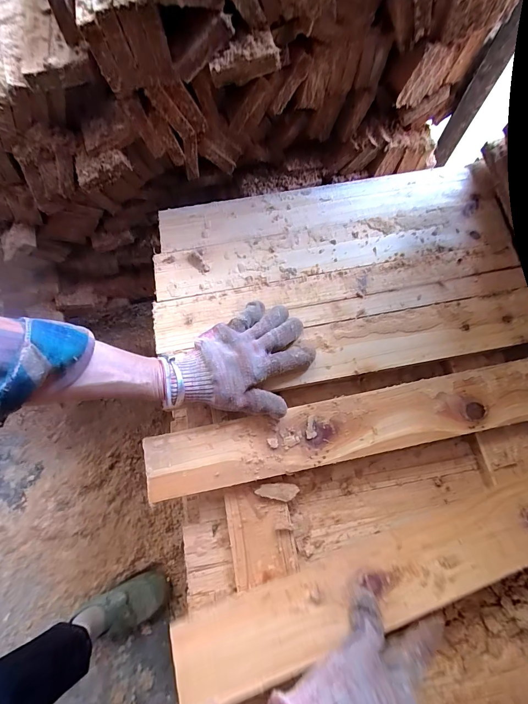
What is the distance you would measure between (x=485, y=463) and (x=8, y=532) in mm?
1081

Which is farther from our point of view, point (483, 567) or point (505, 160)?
point (505, 160)

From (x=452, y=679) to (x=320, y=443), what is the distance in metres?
0.282

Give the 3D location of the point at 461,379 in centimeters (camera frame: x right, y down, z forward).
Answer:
(24.2, 3.3, 40.3)

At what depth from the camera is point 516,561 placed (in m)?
0.332

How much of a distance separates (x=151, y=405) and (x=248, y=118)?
77.3 cm

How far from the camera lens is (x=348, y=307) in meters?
0.434

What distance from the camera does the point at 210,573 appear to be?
0.382 metres

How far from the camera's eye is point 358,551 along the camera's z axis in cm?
35.1

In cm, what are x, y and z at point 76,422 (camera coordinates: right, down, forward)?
(-53.0, 19.8, 92.7)

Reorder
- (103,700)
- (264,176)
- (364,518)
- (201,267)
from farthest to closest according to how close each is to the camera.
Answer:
(103,700) > (264,176) > (201,267) > (364,518)

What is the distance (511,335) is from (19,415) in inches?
44.05

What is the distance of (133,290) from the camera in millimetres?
813

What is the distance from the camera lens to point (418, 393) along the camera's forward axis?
0.400 metres

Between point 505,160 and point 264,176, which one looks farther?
point 264,176

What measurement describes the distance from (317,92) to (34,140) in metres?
0.385

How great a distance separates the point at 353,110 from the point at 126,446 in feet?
2.921

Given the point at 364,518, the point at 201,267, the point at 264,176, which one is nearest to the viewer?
the point at 364,518

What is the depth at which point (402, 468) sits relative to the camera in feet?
1.353

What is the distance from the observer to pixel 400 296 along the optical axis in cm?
43.7

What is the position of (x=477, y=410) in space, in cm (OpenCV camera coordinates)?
(25.5, 7.0, 39.3)

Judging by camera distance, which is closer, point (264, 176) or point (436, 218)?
point (436, 218)

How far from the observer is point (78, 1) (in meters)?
0.323
